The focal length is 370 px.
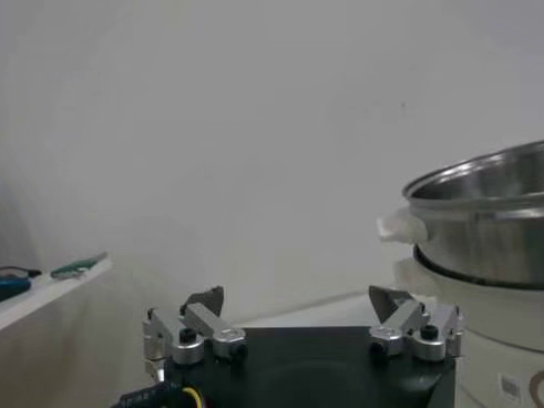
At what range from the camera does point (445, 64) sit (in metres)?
0.630

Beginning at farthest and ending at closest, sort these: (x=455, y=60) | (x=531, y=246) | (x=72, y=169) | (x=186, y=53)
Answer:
(x=72, y=169), (x=186, y=53), (x=455, y=60), (x=531, y=246)

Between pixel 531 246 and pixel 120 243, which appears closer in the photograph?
pixel 531 246

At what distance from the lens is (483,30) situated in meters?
0.612

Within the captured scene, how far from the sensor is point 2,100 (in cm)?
76.1

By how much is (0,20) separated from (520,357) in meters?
0.997

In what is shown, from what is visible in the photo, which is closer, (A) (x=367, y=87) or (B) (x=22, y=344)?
(A) (x=367, y=87)

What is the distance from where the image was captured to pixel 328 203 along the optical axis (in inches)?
27.36

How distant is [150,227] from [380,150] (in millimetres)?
480

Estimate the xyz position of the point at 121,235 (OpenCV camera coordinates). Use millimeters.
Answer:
(-315, 66, 765)

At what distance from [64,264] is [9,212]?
166mm

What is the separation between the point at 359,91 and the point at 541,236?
46.6 cm

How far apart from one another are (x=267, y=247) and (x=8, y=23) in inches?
26.96

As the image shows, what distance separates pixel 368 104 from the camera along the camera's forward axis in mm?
660

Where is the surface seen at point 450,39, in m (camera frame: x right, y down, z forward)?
(0.305, -0.281, 0.622)

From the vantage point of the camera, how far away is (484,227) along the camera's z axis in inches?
11.07

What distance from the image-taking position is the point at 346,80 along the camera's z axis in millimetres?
659

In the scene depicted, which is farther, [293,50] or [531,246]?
[293,50]

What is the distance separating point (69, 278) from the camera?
543 mm

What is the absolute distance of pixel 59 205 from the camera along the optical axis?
0.776 meters

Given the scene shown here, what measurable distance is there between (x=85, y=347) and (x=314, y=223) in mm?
584

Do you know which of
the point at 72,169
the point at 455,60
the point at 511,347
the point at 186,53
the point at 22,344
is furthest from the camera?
the point at 22,344

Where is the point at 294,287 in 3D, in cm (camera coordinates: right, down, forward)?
(4.4, 16.7, 72.6)
